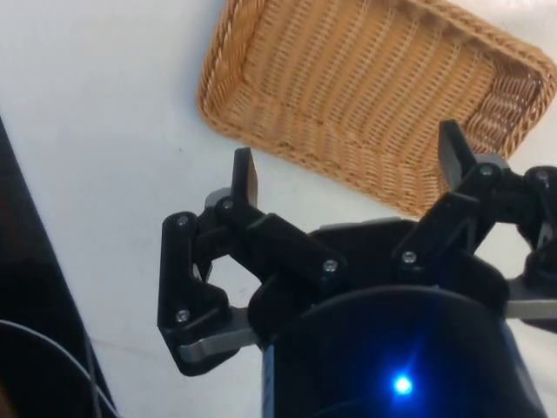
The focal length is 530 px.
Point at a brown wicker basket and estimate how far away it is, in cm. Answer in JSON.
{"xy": [341, 87], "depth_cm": 52.8}
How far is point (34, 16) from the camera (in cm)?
50.5
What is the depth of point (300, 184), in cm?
60.5
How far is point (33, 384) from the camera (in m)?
1.024
